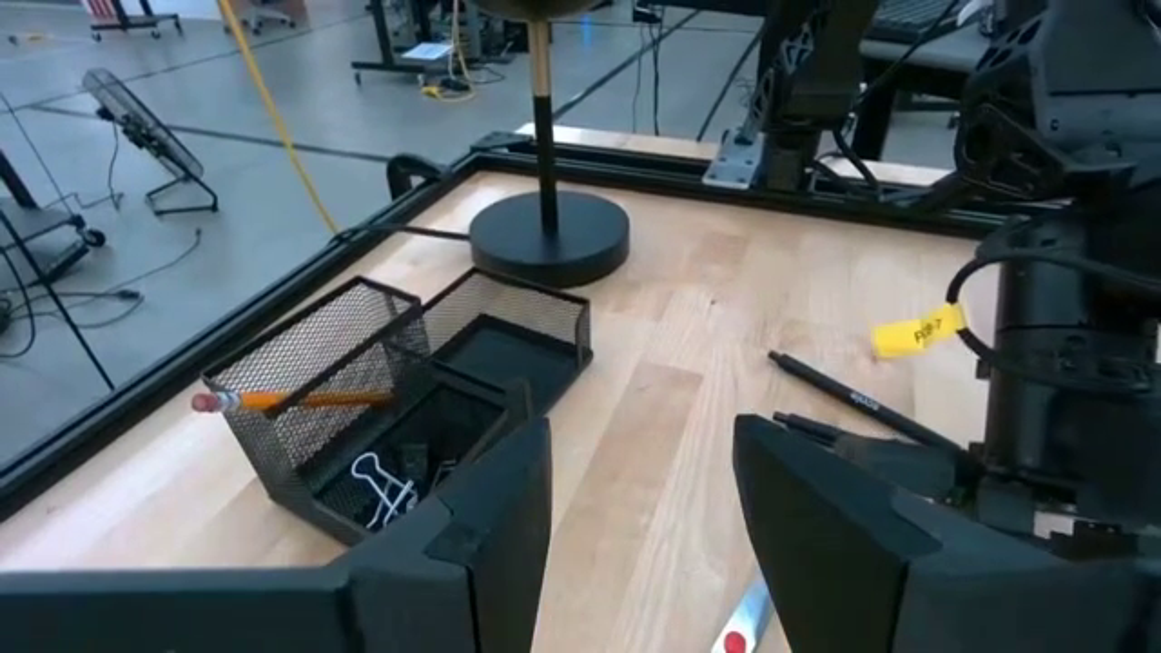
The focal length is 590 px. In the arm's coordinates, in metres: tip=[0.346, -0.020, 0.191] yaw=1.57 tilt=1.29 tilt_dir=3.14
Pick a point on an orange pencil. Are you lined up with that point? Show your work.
Orange pencil: pixel (311, 398)
Going straight down, the gripper lands: below the picture
Error right in the picture ≈ -0.151 m
Error up in the picture ≈ 0.147 m
Picture right, in the arm's axes = (cos(yaw), sin(yaw)) = (cos(1.57), sin(1.57)) = (0.001, 1.000)
Picture up, in the arm's axes = (-sin(yaw), cos(yaw)) = (-1.000, 0.001)
Move = error right × picture right + error up × picture up = -0.151 × (0.001, 1.000) + 0.147 × (-1.000, 0.001) = (-0.147, -0.151) m
New position = tip + move = (0.346, -0.020) + (-0.147, -0.151) = (0.199, -0.171) m
Distance to move = √((-0.147)² + (-0.151)²) = 0.211 m
Lined up (within 0.02 m)? 0.211 ≥ 0.02, so no
